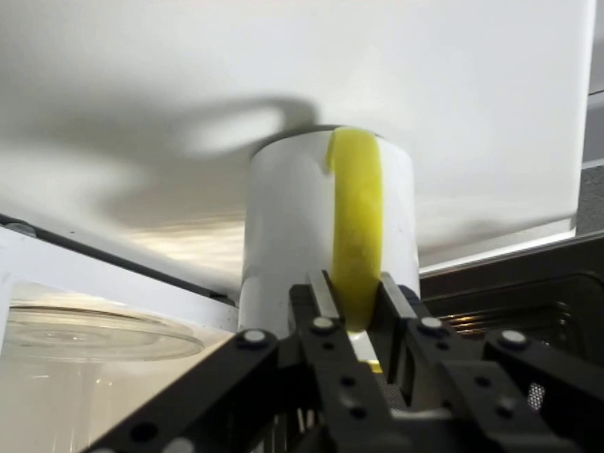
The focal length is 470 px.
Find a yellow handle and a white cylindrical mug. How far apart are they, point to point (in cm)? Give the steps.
Yellow handle: pixel (353, 149), depth ~ 16.5 cm
White cylindrical mug: pixel (291, 201), depth ~ 18.4 cm
Difference across the image ~ 2.6 cm
Depth difference = 18.4 - 16.5 = 1.9 cm
Distance = sqrt(difference across the image**2 + depth difference**2) = sqrt(2.6**2 + 1.9**2) = 3.2 cm
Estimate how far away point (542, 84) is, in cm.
18.0
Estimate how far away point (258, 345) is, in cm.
11.6
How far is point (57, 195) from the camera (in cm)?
27.3
